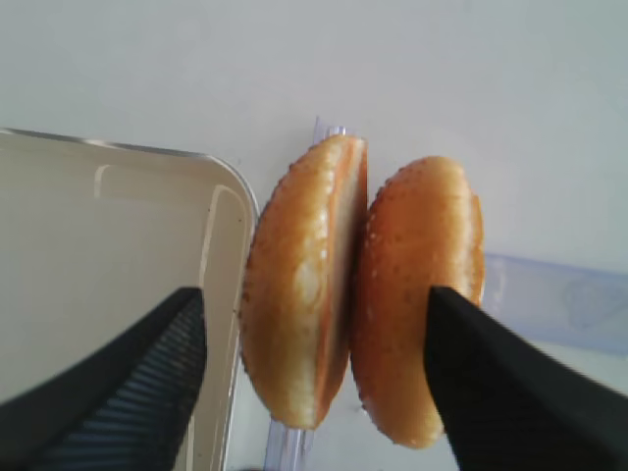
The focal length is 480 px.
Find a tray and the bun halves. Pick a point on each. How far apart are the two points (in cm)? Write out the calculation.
Tray: at (108, 256), depth ≈ 23.8 cm
Bun halves: at (363, 293), depth ≈ 14.0 cm
Offset in the image plane ≈ 11.7 cm
Depth offset = 23.8 − 14.0 = 9.8 cm
Distance = √(offset in the image plane² + depth offset²) = √(11.7² + 9.8²) = 15.3 cm
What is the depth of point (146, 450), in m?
0.08
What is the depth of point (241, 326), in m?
0.14
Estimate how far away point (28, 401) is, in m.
0.07
